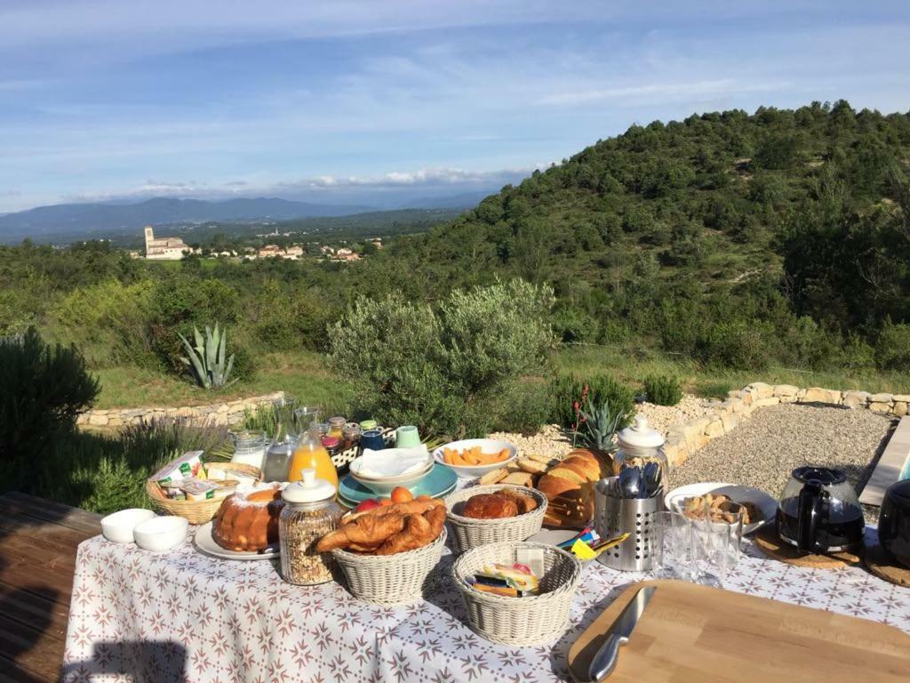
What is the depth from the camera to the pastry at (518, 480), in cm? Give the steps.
Opposite edges: (497, 481), (534, 485)
Actual size across the line of sight: about 11.7 cm
Size in the image = sqrt((534 - 497)^2 + (485 - 481)^2) = 37 px
Focal length: about 680 px
Depth = focal length * actual size / size in the image = 680 * 11.7 / 37 = 215.0 cm
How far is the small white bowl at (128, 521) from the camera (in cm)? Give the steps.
Opposite edges: (100, 522), (154, 516)
Actual size across the line of sight: about 16.5 cm
Size in the image = sqrt((154 - 100)^2 + (522 - 516)^2) = 54 px
Depth = focal length * actual size / size in the image = 680 * 16.5 / 54 = 207.8 cm
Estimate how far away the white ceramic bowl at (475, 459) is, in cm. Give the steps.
Opposite edges: (434, 460), (516, 452)
Actual size across the line of sight: about 31.8 cm
Size in the image = sqrt((516 - 434)^2 + (460 - 452)^2) = 82 px
Depth = focal length * actual size / size in the image = 680 * 31.8 / 82 = 263.7 cm
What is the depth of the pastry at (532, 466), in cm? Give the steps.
Opposite edges: (515, 462), (549, 463)
Actual size across the line of sight: about 11.2 cm
Size in the image = sqrt((549 - 515)^2 + (463 - 462)^2) = 34 px
Depth = focal length * actual size / size in the image = 680 * 11.2 / 34 = 224.0 cm
